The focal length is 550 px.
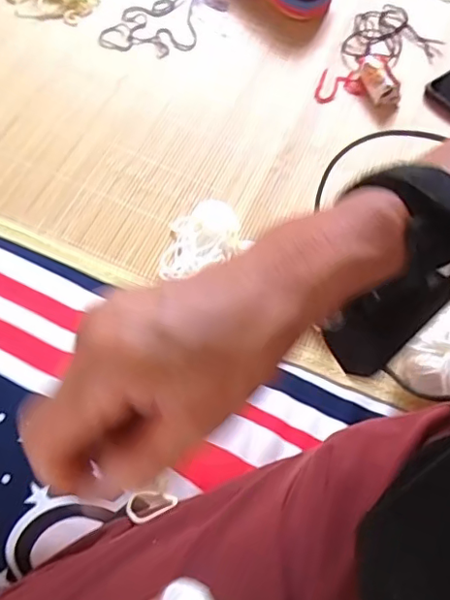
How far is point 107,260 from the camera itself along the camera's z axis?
519 millimetres

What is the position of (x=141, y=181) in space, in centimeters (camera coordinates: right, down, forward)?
(-8.5, -11.9, 55.7)

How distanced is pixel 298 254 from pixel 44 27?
58.7 cm

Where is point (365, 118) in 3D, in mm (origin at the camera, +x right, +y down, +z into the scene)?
(156, -202, 626)

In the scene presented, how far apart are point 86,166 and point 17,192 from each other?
0.242ft

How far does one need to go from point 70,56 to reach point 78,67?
18mm

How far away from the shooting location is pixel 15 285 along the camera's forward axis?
0.49 m

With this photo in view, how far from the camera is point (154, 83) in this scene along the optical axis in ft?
2.05

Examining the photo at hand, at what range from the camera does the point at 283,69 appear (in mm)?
662

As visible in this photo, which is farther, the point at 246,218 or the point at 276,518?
the point at 246,218

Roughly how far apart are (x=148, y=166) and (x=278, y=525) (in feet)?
1.24

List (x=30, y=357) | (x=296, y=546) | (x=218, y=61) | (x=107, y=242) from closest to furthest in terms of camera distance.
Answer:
(x=296, y=546) → (x=30, y=357) → (x=107, y=242) → (x=218, y=61)

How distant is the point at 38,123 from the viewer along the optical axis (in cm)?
58.8

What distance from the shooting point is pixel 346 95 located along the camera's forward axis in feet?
2.07

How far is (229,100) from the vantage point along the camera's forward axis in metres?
0.63

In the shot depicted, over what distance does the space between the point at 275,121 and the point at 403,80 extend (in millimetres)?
163

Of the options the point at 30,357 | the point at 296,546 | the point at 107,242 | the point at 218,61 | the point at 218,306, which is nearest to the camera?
the point at 218,306

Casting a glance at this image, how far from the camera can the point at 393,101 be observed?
2.052ft

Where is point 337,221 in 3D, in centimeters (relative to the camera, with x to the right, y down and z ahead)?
(4.4, -3.1, 21.9)

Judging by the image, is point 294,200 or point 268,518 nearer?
point 268,518

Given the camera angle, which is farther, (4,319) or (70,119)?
(70,119)

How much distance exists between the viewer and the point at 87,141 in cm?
57.9

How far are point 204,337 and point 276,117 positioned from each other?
473 millimetres
